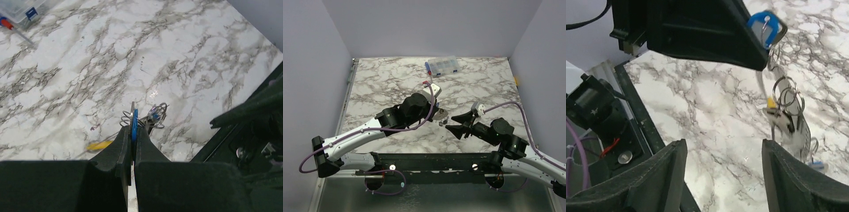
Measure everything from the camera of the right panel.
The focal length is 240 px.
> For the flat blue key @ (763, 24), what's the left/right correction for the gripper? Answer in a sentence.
The off-center distance of the flat blue key @ (763, 24) from the gripper centerline is 2.8 cm to the right.
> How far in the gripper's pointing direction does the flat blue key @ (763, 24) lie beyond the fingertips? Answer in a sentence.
The forward distance from the fingertips along the gripper's pointing direction to the flat blue key @ (763, 24) is 7.3 cm.
